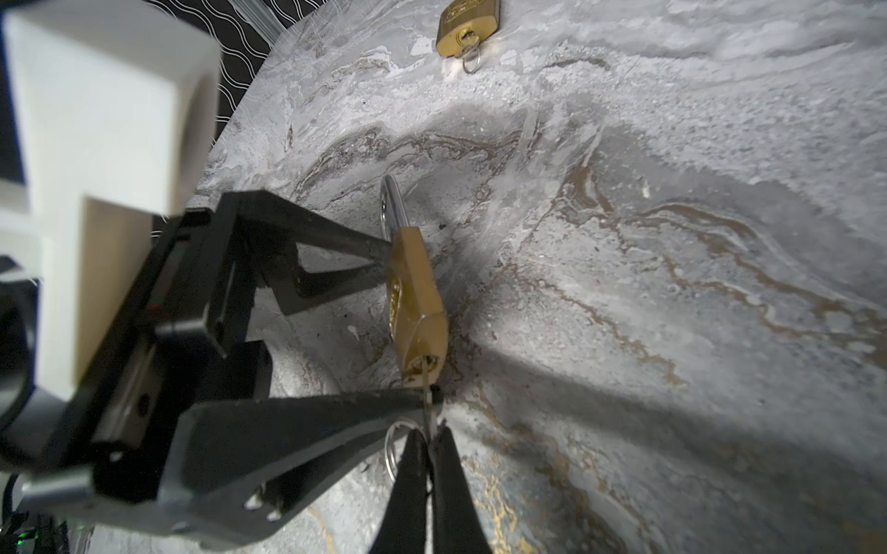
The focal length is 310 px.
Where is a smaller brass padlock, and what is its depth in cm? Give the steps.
Pixel: (469, 18)
Endpoints: (438, 28), (497, 28)
Apparent span = 497 − 438 = 59 px
Physical span ≈ 4.6 cm
Distance = focal length × physical span / apparent span = 310 × 4.6 / 59 = 24.2 cm
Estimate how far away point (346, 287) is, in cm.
17.2
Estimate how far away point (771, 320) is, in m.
0.093
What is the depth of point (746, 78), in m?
0.124
